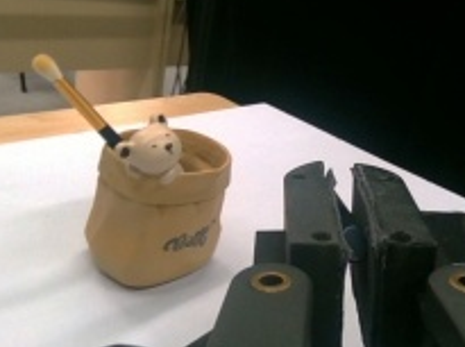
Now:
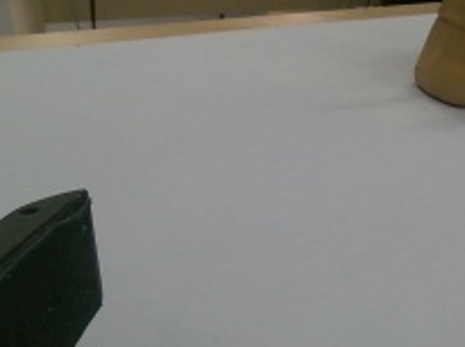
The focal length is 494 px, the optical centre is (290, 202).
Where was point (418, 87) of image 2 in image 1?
[91, 258]
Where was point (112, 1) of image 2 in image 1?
out of view
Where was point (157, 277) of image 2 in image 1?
out of view
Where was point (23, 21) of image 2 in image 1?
out of view
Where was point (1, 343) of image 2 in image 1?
on the gripper
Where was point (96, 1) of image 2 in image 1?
out of view
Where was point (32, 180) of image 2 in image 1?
out of view
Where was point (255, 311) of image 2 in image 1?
out of view
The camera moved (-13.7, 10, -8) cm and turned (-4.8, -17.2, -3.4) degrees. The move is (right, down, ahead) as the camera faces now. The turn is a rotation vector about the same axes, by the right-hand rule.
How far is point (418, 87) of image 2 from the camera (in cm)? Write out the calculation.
Match in image 1: (91, 258)
Lens distortion: small
Corrected for the turn = (91, 258) rotated by (4.8, 17.2, 3.4) degrees = (248, 207)
Parallax in x = 248 - 418 = -170 px
Pixels from centre = 248 - 290 = -42 px
Depth = (focal length × move right - pixels from centre × move ahead) / parallax = (494 × (-13.7) - (-42) × (-8)) / (-170) = (-6767.8 - 336) / (-170) = -7103.8 / (-170) = 41.8 cm
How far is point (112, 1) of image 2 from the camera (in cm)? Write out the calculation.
Match in image 1: out of view, so can't triangulate
Depth by eye ≈ 152.3 cm
